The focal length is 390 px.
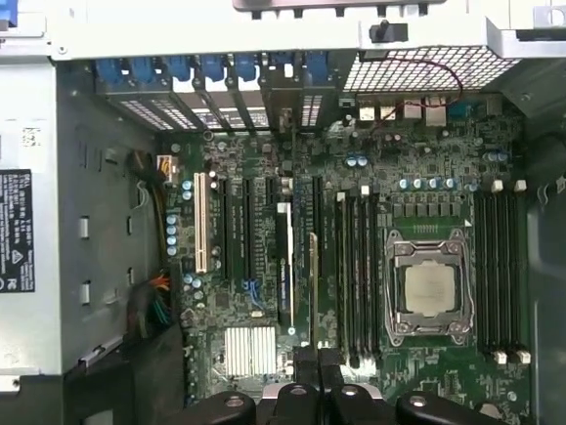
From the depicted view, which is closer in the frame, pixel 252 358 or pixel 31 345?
pixel 31 345

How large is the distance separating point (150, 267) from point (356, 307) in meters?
0.180

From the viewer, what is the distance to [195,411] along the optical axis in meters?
0.101

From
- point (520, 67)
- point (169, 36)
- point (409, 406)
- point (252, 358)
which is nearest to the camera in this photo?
point (409, 406)

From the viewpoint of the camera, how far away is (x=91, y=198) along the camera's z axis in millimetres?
237

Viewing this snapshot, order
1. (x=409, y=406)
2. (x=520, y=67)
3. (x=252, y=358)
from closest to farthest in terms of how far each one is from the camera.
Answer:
(x=409, y=406) → (x=520, y=67) → (x=252, y=358)

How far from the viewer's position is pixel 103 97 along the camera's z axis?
9.64 inches

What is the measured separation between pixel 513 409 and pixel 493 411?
20 millimetres

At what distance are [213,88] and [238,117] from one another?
67 millimetres

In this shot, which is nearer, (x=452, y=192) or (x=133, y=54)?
(x=133, y=54)

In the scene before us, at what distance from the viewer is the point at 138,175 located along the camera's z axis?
286 millimetres

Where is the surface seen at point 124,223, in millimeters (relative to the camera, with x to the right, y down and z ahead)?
(-115, 8, 283)

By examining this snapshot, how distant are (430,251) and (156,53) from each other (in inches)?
10.42

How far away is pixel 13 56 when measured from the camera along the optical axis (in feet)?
0.653

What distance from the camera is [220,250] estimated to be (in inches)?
13.51

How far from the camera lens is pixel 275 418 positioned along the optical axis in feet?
0.320

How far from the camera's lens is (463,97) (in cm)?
31.9

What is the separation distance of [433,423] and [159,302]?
253 millimetres

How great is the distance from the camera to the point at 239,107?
280mm

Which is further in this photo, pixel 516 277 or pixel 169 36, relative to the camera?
pixel 516 277

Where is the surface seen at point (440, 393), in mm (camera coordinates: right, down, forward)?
(140, 161, 338)

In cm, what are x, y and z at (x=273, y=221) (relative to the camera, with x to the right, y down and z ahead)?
(-0.9, 0.8, 34.4)

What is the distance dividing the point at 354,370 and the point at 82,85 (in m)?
0.301
